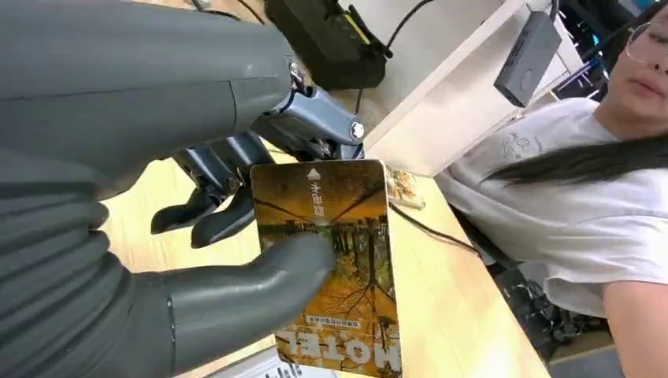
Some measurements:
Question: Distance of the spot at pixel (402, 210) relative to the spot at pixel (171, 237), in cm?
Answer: 25.7 cm

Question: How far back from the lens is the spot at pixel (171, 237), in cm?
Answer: 21.5 cm

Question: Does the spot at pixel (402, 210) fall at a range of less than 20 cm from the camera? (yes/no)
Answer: no

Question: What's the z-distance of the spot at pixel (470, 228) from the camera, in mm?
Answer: 544 mm

